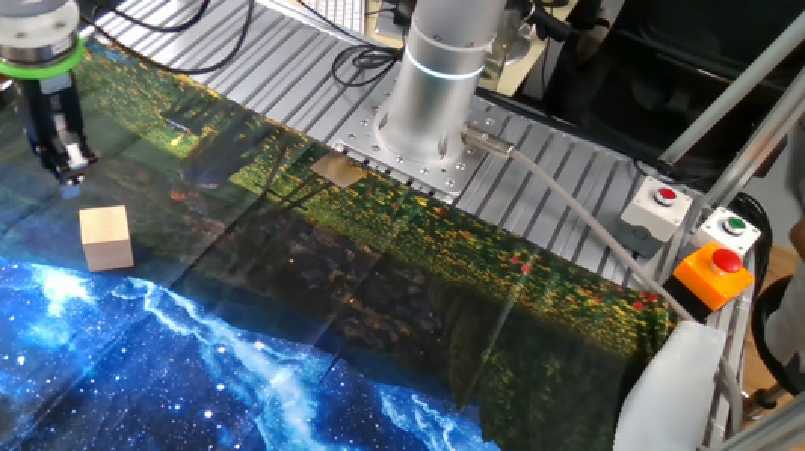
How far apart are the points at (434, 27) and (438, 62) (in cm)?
5.3
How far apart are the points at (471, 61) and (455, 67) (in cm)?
2.5
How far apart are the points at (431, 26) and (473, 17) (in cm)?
6.2
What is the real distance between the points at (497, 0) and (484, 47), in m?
0.08
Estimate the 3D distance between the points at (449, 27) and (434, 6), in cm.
3.6
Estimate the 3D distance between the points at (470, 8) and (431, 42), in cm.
7.8
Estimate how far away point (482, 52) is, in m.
1.00
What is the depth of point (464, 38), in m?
0.96
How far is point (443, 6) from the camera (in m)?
0.94
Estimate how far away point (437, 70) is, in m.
1.01
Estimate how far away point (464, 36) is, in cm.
96.1
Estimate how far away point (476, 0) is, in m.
0.92
